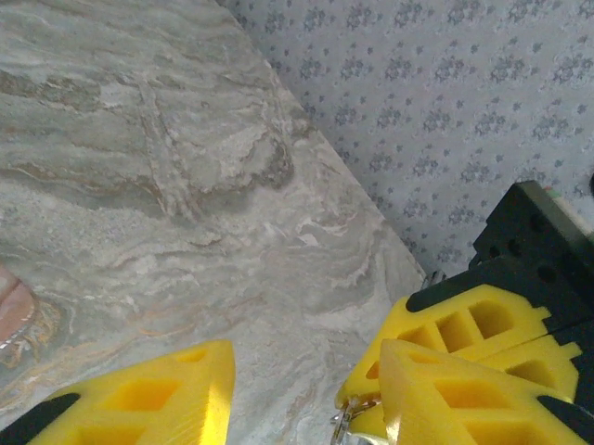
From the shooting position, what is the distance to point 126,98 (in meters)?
0.412

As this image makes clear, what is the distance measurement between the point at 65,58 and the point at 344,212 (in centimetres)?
42.2

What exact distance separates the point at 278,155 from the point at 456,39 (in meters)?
0.347

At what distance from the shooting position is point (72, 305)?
0.277 metres

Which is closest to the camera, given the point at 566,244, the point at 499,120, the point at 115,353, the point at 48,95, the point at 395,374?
the point at 395,374

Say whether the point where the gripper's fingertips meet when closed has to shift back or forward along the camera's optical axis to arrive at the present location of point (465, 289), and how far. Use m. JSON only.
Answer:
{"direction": "forward", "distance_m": 0.021}

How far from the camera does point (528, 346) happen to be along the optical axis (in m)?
0.101

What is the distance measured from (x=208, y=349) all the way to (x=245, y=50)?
2.178ft

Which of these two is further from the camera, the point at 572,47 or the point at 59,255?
the point at 572,47

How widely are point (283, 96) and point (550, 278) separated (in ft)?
1.991

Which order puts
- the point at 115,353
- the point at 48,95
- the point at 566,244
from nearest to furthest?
the point at 566,244 < the point at 115,353 < the point at 48,95

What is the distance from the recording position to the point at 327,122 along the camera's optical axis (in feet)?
2.446

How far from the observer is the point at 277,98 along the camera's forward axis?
63.8 centimetres

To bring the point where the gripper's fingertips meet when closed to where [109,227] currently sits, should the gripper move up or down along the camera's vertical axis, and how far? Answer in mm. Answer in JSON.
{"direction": "up", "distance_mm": 31}

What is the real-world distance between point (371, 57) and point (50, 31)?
49.0 cm

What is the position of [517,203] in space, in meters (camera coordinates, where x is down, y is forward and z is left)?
(-0.007, 0.130, -0.078)

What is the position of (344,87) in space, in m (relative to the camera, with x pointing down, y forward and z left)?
(-0.262, 0.703, -0.084)

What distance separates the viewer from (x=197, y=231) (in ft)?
1.277

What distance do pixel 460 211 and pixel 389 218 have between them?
139mm

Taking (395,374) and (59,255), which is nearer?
(395,374)

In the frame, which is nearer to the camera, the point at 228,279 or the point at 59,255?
the point at 59,255

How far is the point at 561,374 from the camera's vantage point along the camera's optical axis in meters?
0.095

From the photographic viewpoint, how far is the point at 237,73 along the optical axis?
0.591 metres

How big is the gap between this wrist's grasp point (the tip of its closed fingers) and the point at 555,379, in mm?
66

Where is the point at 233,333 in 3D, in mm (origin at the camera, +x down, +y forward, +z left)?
(109, 359, 67)

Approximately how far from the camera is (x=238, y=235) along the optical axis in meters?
0.424

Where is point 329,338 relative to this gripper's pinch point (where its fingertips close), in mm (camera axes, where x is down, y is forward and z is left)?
(106, 350, -33)
